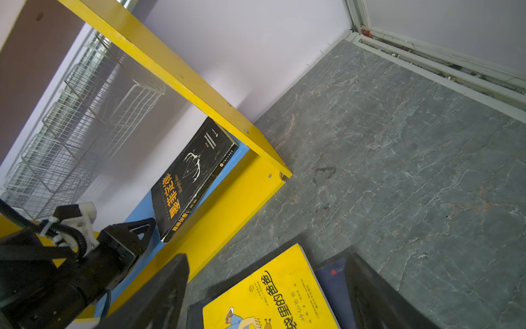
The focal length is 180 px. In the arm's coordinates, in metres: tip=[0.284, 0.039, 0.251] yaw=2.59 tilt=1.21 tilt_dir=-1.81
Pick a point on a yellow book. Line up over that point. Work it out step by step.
Yellow book: pixel (278, 298)
Spot straight below the gripper: (376, 286)
Offset right in the image: about -0.133 m
Offset up in the image: about -0.010 m
Image right, in the arm's axes = (cos(yaw), sin(yaw)) = (cos(2.59), sin(2.59)) = (-0.852, 0.524)
Image up, in the arm's axes = (-sin(yaw), cos(yaw)) = (-0.524, -0.852)
Move = offset right * image right + offset up * image up = -0.133 * (-0.852, 0.524) + (-0.010) * (-0.524, -0.852) = (0.119, -0.061) m
New position = tip + move = (0.284, 0.039) + (0.119, -0.061) = (0.403, -0.022) m
Distance to move = sqrt(0.119^2 + (-0.061)^2) = 0.134 m
Lined up to begin with (within 0.02 m)? 0.134 >= 0.02, so no
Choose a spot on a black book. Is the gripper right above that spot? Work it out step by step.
Black book: pixel (178, 191)
Spot straight below the gripper: (376, 286)
Offset right in the image: about -0.274 m
Offset up in the image: about 0.154 m
Image right, in the arm's axes = (cos(yaw), sin(yaw)) = (cos(2.59), sin(2.59)) = (-0.852, 0.524)
Image up, in the arm's axes = (-sin(yaw), cos(yaw)) = (-0.524, -0.852)
Move = offset right * image right + offset up * image up = -0.274 * (-0.852, 0.524) + 0.154 * (-0.524, -0.852) = (0.153, -0.275) m
New position = tip + move = (0.284, 0.039) + (0.153, -0.275) = (0.437, -0.236) m
Distance to move = sqrt(0.153^2 + (-0.275)^2) = 0.315 m
Lined up (within 0.02 m)? 0.315 >= 0.02, so no
